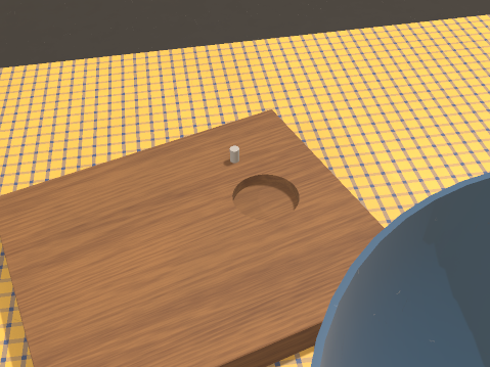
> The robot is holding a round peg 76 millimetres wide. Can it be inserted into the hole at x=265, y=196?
No.
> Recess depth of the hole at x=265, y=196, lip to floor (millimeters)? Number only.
8
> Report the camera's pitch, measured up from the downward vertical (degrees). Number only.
48
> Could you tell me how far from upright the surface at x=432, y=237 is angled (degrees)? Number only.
12
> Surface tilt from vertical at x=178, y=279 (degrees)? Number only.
90
